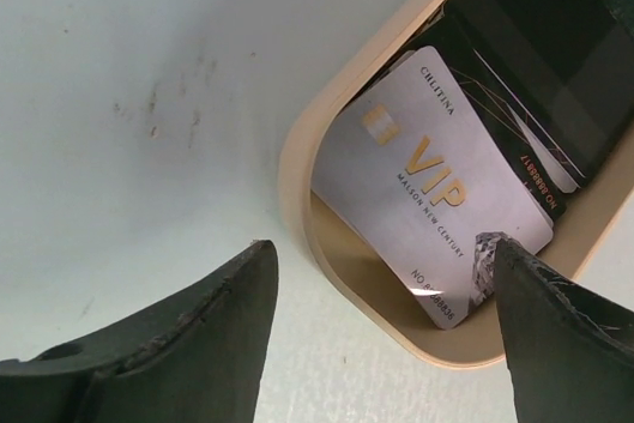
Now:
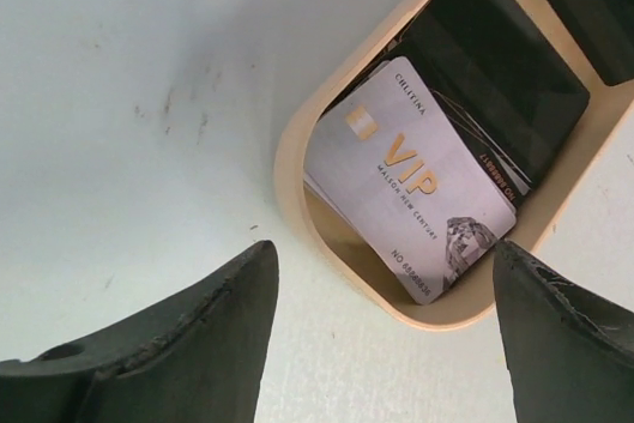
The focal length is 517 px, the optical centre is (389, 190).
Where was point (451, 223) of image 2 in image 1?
[480, 239]
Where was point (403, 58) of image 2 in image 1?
[430, 47]
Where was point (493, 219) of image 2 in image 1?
[527, 234]
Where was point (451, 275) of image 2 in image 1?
[478, 296]
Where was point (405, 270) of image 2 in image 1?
[426, 291]
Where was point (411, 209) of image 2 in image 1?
[435, 223]
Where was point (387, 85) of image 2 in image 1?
[411, 80]
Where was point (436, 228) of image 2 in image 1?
[463, 244]
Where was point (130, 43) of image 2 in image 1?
[106, 28]
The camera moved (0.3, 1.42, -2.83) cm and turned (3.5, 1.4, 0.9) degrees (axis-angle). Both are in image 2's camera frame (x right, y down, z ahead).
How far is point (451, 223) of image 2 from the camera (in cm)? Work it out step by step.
In image 1: (480, 239)
Lens distortion: small
Without the rotation = (480, 239) rotated by (-3.5, -1.4, -0.9) degrees = (469, 269)
Shift in y = 269 − 223 = 46 px
Pixels from centre = 269 − 190 = 79 px
Depth = (focal length × move down − pixels from centre × move ahead) ÷ shift = (517 × 1.42 − 79 × (-2.83)) ÷ 46 = (734.14 − (-223.57)) ÷ 46 = 957.71 ÷ 46 = 20.8 cm
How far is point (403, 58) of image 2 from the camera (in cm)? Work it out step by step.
In image 1: (430, 47)
Lens distortion: small
Without the rotation = (430, 47) rotated by (-3.5, -1.4, -0.9) degrees = (415, 80)
Shift in y = 80 − 58 = 22 px
Pixels from centre = 80 − 190 = -110 px
Depth = (focal length × move down − pixels from centre × move ahead) ÷ shift = (517 × 1.42 − (-110) × (-2.83)) ÷ 22 = (734.14 − 311.3) ÷ 22 = 422.84 ÷ 22 = 19.2 cm
